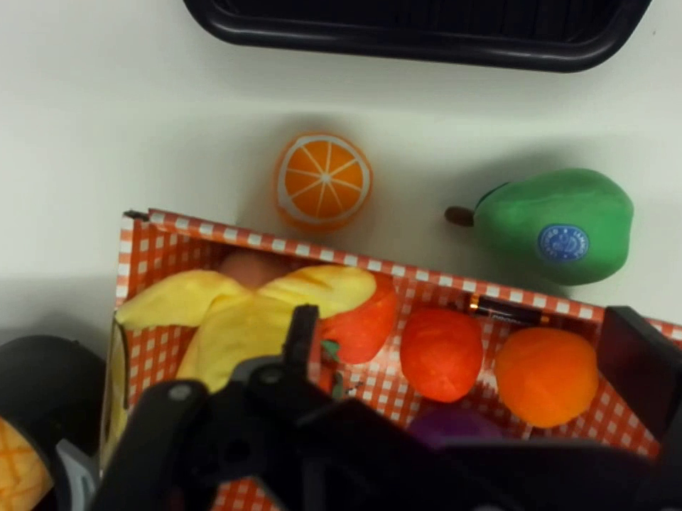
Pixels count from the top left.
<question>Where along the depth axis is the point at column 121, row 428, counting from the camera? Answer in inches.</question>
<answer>8.5 inches</answer>
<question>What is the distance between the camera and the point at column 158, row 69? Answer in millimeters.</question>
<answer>309 millimeters</answer>
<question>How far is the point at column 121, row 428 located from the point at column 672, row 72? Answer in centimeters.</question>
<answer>33.8 centimeters</answer>
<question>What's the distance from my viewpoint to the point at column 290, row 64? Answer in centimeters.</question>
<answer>30.3 centimeters</answer>
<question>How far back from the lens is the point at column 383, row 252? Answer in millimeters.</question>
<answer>325 millimeters</answer>
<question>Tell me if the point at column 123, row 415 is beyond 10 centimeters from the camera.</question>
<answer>Yes</answer>
